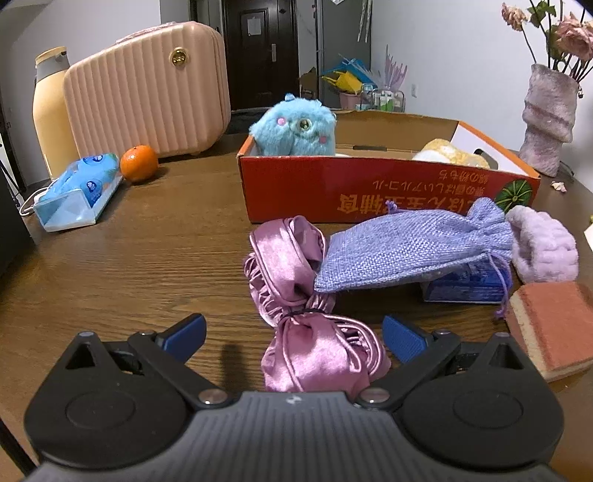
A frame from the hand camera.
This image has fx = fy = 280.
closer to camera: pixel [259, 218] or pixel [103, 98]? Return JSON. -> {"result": "pixel [259, 218]"}
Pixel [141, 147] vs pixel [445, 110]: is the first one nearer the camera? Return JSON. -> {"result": true}
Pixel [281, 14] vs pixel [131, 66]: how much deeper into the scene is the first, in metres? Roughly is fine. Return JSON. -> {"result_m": 2.96}
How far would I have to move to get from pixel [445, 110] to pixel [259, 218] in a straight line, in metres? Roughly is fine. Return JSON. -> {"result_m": 1.42}
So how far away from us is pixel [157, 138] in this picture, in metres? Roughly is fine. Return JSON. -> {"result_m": 0.40}
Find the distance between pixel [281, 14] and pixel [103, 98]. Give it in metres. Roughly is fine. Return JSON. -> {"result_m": 4.55}
